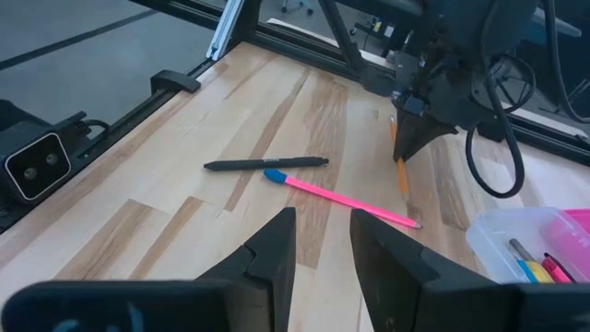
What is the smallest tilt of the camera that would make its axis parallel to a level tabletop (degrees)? 41
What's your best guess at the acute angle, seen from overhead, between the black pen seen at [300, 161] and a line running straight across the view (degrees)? 18
